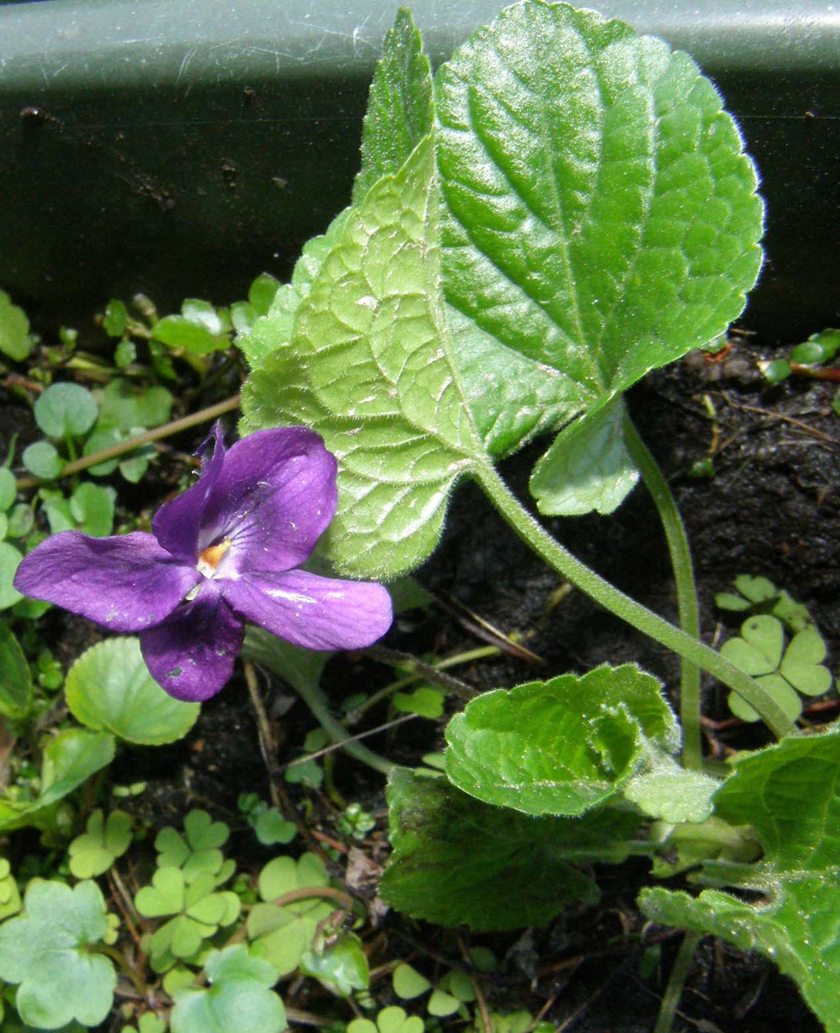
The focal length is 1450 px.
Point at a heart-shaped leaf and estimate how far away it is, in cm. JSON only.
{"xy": [125, 696], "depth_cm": 11.8}
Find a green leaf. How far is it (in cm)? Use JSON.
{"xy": [376, 378], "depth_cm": 9.7}
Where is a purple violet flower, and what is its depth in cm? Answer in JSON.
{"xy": [219, 566], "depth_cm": 9.7}
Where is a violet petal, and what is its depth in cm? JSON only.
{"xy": [107, 578], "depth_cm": 9.2}
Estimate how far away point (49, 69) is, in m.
0.114
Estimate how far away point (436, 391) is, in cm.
9.9
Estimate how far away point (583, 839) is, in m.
0.109
